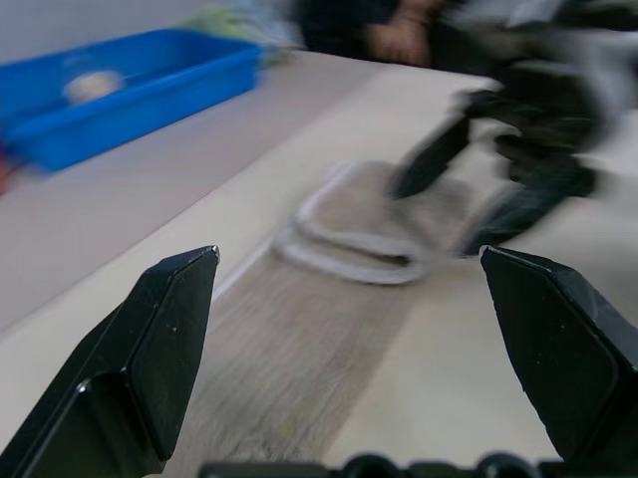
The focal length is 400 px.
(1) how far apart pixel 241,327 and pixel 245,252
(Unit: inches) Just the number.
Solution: 2.8
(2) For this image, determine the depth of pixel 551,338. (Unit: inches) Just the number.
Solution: 2.9
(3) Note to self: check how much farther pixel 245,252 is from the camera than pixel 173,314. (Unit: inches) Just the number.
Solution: 8.6
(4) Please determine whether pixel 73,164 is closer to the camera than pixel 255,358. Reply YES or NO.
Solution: NO
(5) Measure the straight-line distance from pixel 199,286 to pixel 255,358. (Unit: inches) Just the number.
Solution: 5.6
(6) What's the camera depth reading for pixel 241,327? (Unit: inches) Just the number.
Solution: 9.3
